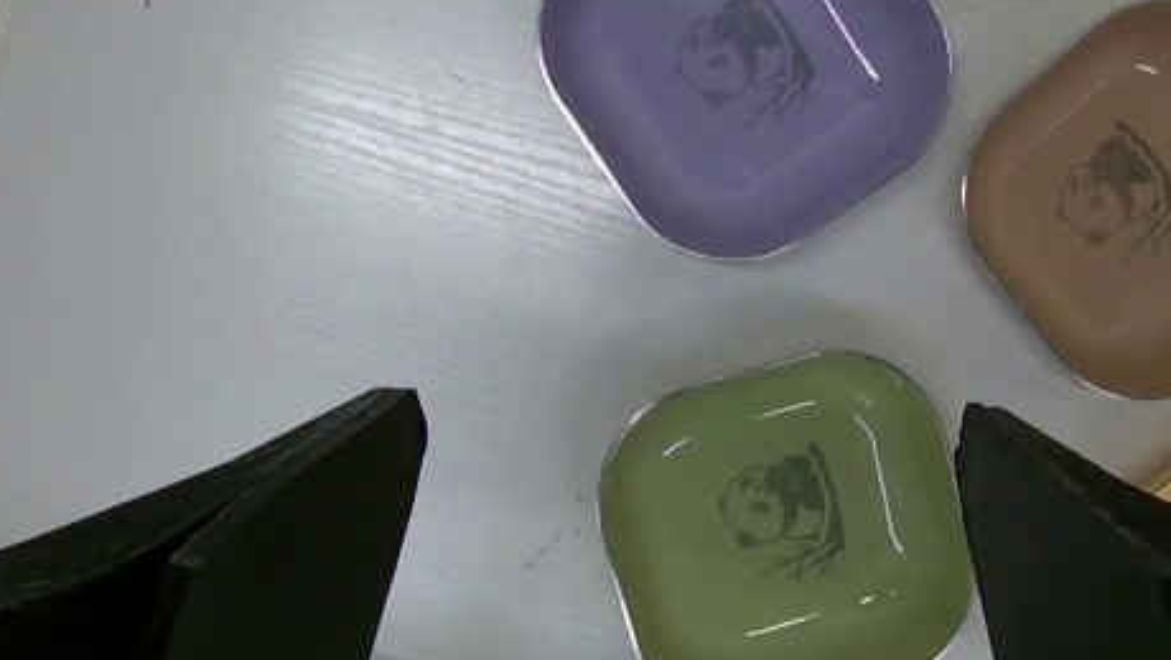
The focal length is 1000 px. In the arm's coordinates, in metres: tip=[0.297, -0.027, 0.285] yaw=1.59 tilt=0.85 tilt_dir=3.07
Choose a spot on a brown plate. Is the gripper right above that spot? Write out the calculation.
Brown plate: at (1156, 194)
Going straight down, the gripper lands at: (645, 322)
Gap right in the picture ≈ 0.223 m
Gap up in the picture ≈ 0.057 m
Picture right, in the arm's axes = (cos(yaw), sin(yaw)) = (cos(1.59), sin(1.59)) = (-0.019, 1.000)
Picture up, in the arm's axes = (-sin(yaw), cos(yaw)) = (-1.000, -0.019)
Move = gap right · picture right + gap up · picture up = 0.223 · (-0.019, 1.000) + 0.057 · (-1.000, -0.019) = (-0.061, 0.222) m
Goal = tip + move = (0.297, -0.027) + (-0.061, 0.222) = (0.236, 0.195) m
Length of the move = √((-0.061)² + 0.222²) = 0.230 m
Lined up (within 0.02 m)? 0.230 ≥ 0.02, so no
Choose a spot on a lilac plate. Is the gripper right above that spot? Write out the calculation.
Lilac plate: at (749, 44)
Going straight down, the gripper lands at: (645, 322)
Gap right in the picture ≈ 0.043 m
Gap up in the picture ≈ 0.116 m
Picture right, in the arm's axes = (cos(yaw), sin(yaw)) = (cos(1.59), sin(1.59)) = (-0.019, 1.000)
Picture up, in the arm's axes = (-sin(yaw), cos(yaw)) = (-1.000, -0.019)
Move = gap right · picture right + gap up · picture up = 0.043 · (-0.019, 1.000) + 0.116 · (-1.000, -0.019) = (-0.117, 0.041) m
Goal = tip + move = (0.297, -0.027) + (-0.117, 0.041) = (0.180, 0.014) m
Length of the move = √((-0.117)² + 0.041²) = 0.124 m
Lined up (within 0.02 m)? 0.124 ≥ 0.02, so no
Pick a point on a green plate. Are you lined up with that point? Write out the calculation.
Green plate: at (777, 500)
Going straight down, the gripper lands at: (645, 322)
Gap right in the picture ≈ 0.058 m
Gap up in the picture ≈ -0.077 m
Picture right, in the arm's axes = (cos(yaw), sin(yaw)) = (cos(1.59), sin(1.59)) = (-0.019, 1.000)
Picture up, in the arm's axes = (-sin(yaw), cos(yaw)) = (-1.000, -0.019)
Move = gap right · picture right + gap up · picture up = 0.058 · (-0.019, 1.000) + (-0.077) · (-1.000, -0.019) = (0.076, 0.059) m
Goal = tip + move = (0.297, -0.027) + (0.076, 0.059) = (0.373, 0.032) m
Length of the move = √(0.076² + 0.059²) = 0.096 m
Lined up (within 0.02 m)? 0.096 ≥ 0.02, so no
